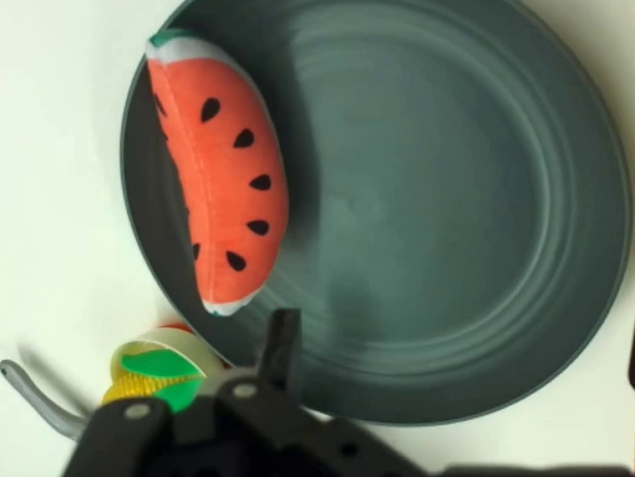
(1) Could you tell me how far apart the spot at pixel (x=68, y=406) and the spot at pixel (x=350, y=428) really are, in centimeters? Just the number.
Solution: 49
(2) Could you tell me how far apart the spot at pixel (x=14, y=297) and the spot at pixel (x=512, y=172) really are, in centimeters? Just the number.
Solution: 38
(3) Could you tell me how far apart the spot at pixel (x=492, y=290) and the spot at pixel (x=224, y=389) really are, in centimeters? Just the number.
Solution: 23
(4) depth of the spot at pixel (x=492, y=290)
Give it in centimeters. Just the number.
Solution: 32
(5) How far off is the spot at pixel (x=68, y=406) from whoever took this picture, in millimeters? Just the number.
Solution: 521
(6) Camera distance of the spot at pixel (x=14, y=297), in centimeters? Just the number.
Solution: 48
